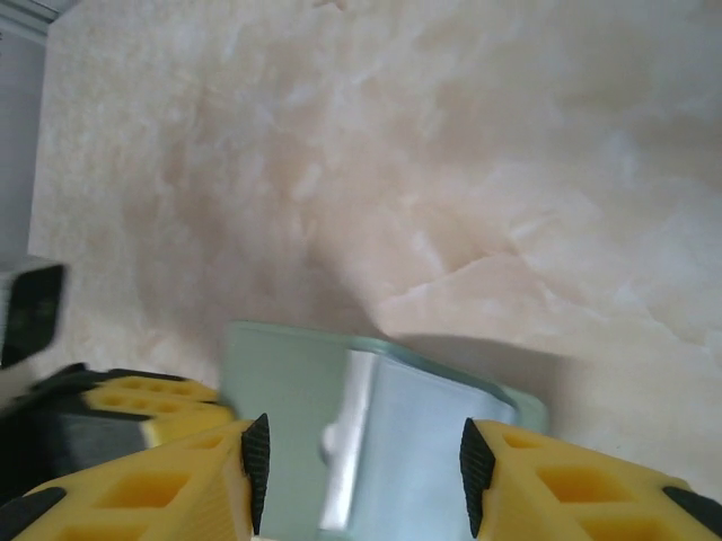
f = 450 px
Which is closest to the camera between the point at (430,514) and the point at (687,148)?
The point at (687,148).

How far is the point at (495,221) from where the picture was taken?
18.6 cm.

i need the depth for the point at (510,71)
18.6 cm.

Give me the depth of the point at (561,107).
17.2 cm.

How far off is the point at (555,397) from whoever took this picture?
16.8 cm.

